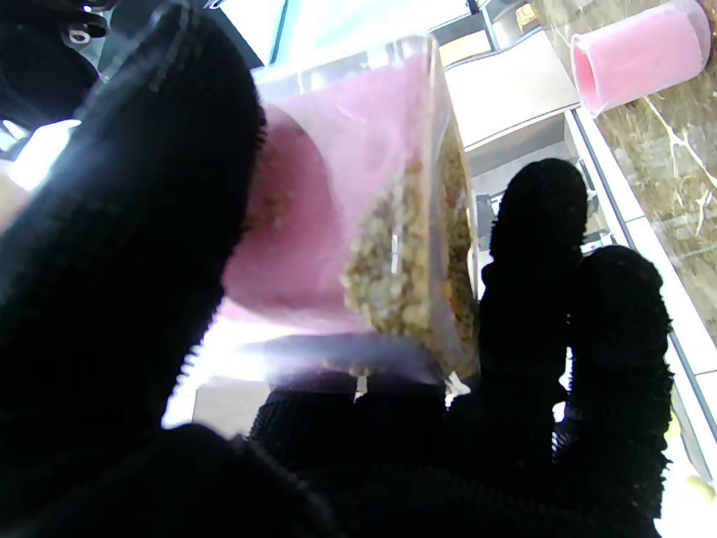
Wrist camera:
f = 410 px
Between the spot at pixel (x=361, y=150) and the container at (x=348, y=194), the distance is 1.0 cm.
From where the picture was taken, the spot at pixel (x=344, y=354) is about 8.6 cm away.
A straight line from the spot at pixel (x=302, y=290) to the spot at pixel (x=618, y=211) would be 74.1 cm long.
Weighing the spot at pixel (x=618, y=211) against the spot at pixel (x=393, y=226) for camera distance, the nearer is the spot at pixel (x=393, y=226).
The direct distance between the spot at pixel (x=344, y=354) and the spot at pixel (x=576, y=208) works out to 6.5 cm.
